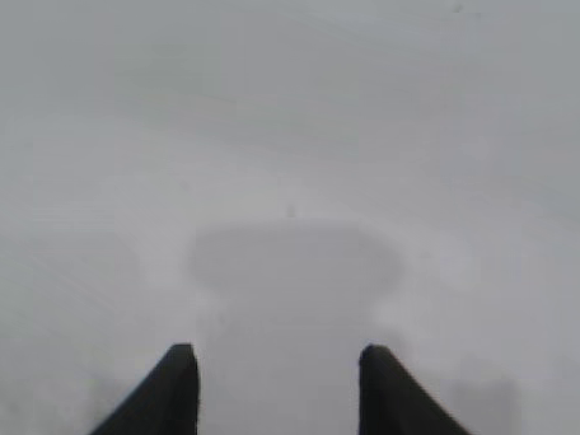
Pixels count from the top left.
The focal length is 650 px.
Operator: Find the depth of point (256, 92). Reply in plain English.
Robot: That's 28.5 cm.
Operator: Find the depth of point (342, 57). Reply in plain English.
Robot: That's 29.1 cm.
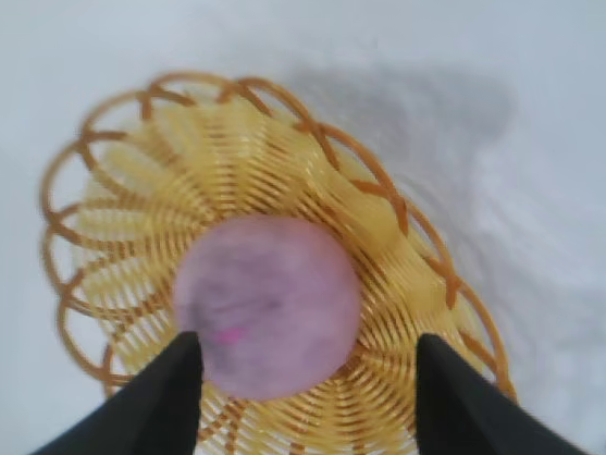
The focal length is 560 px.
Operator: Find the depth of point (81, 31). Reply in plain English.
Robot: That's 22.3 cm.
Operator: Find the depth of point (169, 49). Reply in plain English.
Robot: That's 21.5 cm.
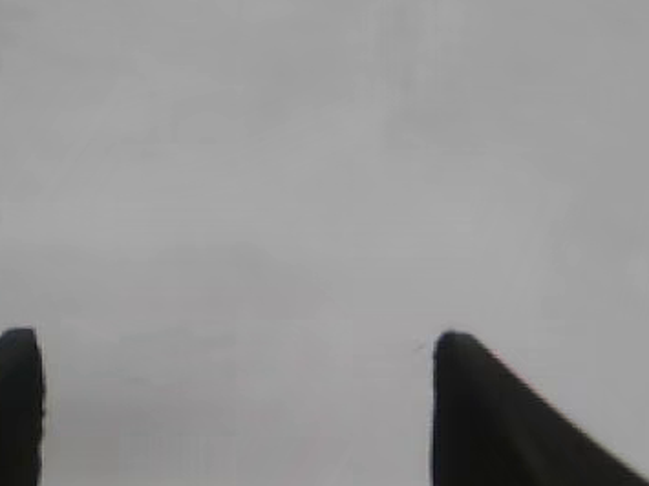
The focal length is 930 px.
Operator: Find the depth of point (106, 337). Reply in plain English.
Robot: That's 35.1 cm.
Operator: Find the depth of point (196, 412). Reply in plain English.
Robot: That's 33.7 cm.
